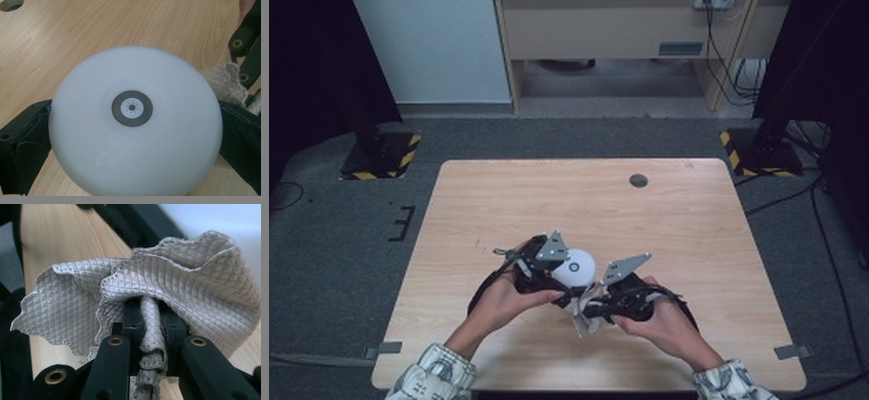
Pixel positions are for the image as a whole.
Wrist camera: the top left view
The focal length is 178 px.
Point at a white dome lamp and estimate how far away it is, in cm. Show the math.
Location: (135, 122)
Edges: (50, 121), (221, 121)
Span in the image = 221 − 50 = 171 px
Physical span ≈ 7.6 cm
Distance = focal length × physical span / span in the image = 178 × 7.6 / 171 = 7.9 cm
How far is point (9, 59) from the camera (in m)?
0.274
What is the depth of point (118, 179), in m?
0.068
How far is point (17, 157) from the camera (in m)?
0.062
